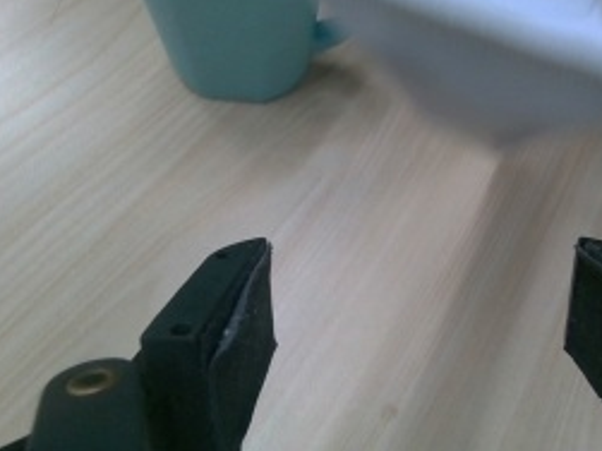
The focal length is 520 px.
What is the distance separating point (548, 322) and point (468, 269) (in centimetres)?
4.1

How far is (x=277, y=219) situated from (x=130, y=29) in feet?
0.467

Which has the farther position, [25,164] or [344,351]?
[25,164]

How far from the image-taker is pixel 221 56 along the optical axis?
24.2 centimetres

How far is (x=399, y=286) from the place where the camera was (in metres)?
0.223

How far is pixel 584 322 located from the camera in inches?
3.39

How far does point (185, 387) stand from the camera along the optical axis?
71 mm

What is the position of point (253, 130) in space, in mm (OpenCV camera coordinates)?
(-23, -47, 264)

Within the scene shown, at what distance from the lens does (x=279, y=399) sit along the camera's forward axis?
0.200 m

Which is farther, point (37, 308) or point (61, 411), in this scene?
point (37, 308)

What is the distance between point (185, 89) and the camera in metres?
0.277

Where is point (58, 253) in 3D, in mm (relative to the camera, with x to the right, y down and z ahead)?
(-100, 12, 231)

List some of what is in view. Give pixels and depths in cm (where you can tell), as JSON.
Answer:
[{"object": "tube", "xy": [485, 44]}, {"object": "cup", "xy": [224, 17], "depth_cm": 22.3}]

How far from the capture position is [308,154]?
25.8cm

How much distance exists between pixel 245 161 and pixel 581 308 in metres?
0.190

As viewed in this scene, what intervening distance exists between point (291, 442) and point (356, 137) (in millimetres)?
147

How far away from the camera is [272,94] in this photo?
0.268m
